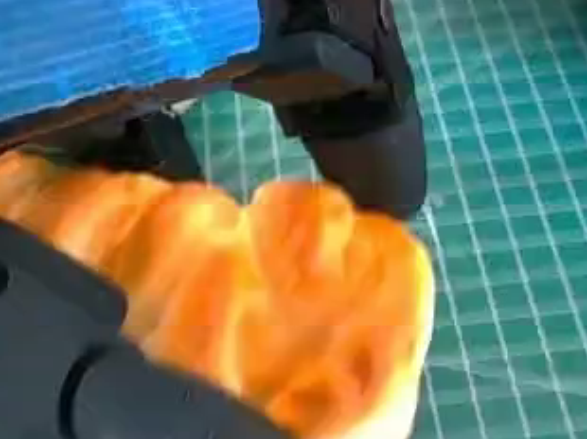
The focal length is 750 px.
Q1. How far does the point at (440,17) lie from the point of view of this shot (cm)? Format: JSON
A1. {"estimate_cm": 24.1}

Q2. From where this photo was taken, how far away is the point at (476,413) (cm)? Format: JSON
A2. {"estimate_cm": 16.9}

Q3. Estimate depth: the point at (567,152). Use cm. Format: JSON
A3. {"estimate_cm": 21.0}

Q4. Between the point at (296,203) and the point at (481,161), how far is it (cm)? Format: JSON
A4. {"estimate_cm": 8.5}

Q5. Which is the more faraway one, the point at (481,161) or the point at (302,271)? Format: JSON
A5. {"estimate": "point at (481,161)"}

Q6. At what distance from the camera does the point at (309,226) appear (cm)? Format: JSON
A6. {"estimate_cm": 13.9}

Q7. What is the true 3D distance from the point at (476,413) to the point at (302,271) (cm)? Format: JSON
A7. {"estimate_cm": 6.2}

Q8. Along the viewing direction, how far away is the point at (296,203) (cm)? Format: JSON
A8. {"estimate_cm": 14.2}

